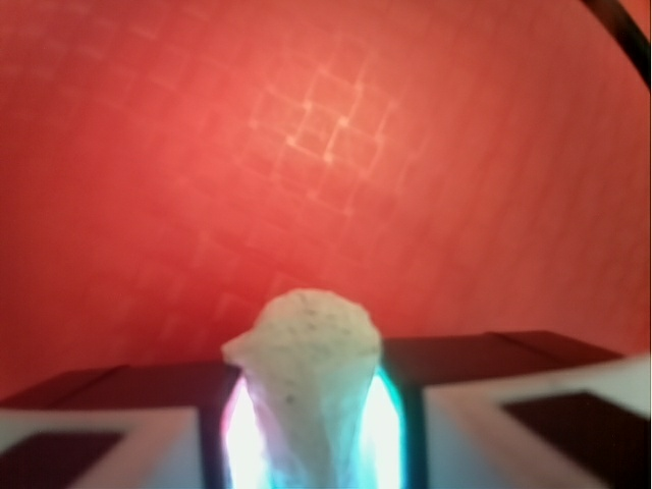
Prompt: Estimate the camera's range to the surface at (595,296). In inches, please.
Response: Around 4.7 in

